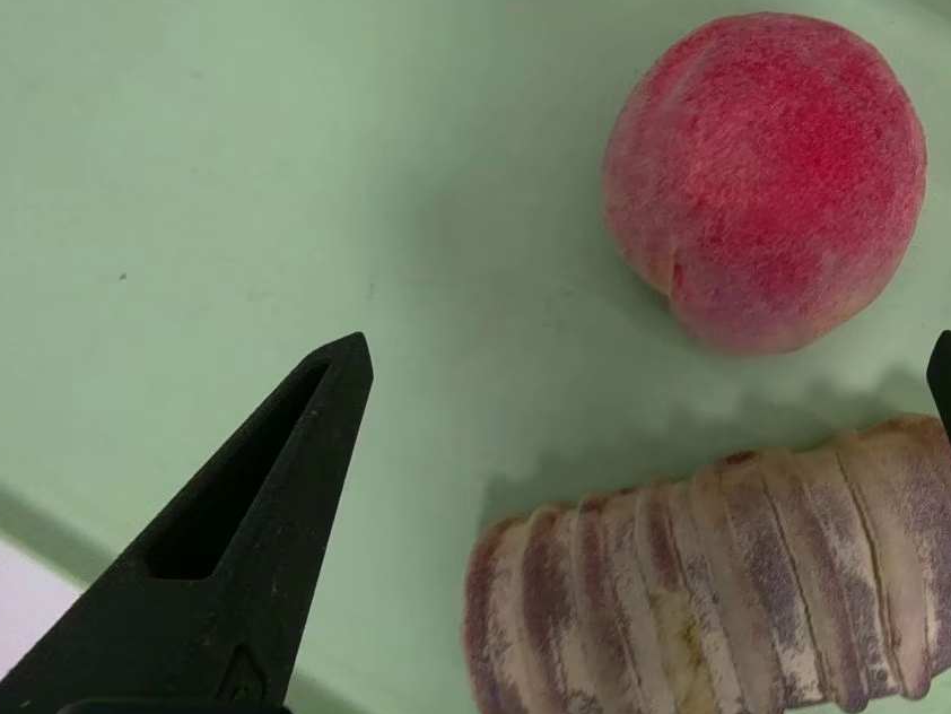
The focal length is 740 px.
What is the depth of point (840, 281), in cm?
14.4
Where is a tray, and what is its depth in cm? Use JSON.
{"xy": [203, 172], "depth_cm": 21.7}
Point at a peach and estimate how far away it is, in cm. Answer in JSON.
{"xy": [766, 141], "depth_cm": 13.2}
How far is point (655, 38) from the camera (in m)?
0.201
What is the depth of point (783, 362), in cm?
20.4
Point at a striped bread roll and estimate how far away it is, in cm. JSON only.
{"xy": [756, 590], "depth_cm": 16.8}
